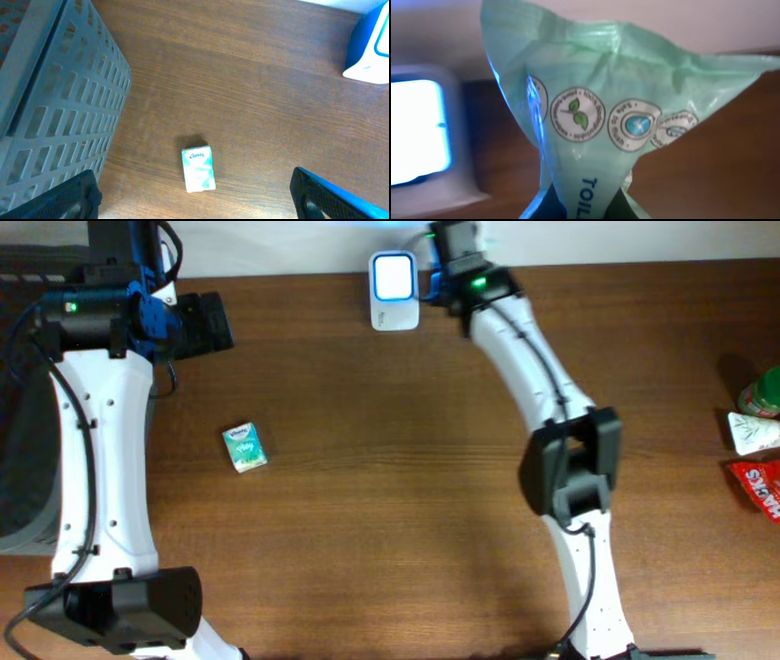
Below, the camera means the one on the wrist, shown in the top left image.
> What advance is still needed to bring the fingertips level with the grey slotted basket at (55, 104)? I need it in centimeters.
9.1
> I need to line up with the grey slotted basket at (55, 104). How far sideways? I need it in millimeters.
left by 127
